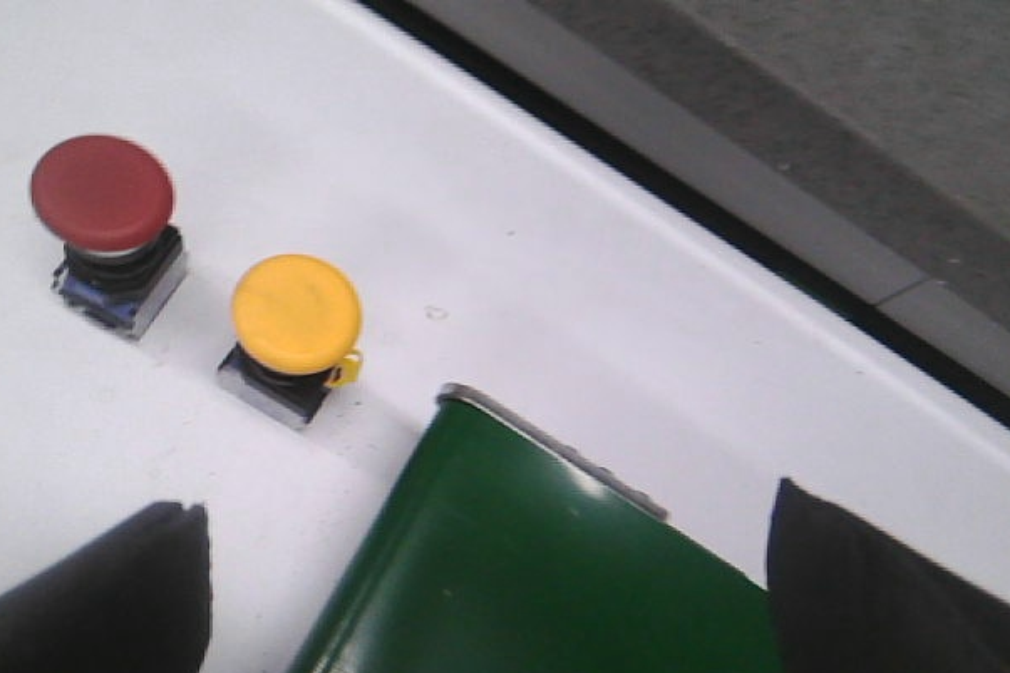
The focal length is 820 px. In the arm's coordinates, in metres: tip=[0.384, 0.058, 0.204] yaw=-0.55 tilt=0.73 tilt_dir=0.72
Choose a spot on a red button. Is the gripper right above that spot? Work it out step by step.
Red button: at (101, 191)
Spot straight below the gripper: (360, 626)
Offset right in the picture: about -0.083 m
Offset up in the picture: about 0.117 m
Picture right, in the arm's axes = (cos(yaw), sin(yaw)) = (cos(-0.55), sin(-0.55)) = (0.853, -0.523)
Picture up, in the arm's axes = (-sin(yaw), cos(yaw)) = (0.523, 0.853)
Move = offset right * picture right + offset up * picture up = -0.083 * (0.853, -0.523) + 0.117 * (0.523, 0.853) = (-0.010, 0.143) m
Goal = tip + move = (0.384, 0.058) + (-0.010, 0.143) = (0.374, 0.201) m
Distance to move = sqrt((-0.010)^2 + 0.143^2) = 0.143 m
Lined up (within 0.02 m)? 0.143 >= 0.02, so no
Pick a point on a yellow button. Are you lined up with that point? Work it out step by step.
Yellow button: at (295, 305)
Spot straight below the gripper: (360, 626)
Offset right in the picture: about -0.027 m
Offset up in the picture: about 0.090 m
Picture right, in the arm's axes = (cos(yaw), sin(yaw)) = (cos(-0.55), sin(-0.55)) = (0.853, -0.523)
Picture up, in the arm's axes = (-sin(yaw), cos(yaw)) = (0.523, 0.853)
Move = offset right * picture right + offset up * picture up = -0.027 * (0.853, -0.523) + 0.090 * (0.523, 0.853) = (0.024, 0.091) m
Goal = tip + move = (0.384, 0.058) + (0.024, 0.091) = (0.408, 0.149) m
Distance to move = sqrt(0.024^2 + 0.091^2) = 0.094 m
Lined up (within 0.02 m)? 0.094 >= 0.02, so no
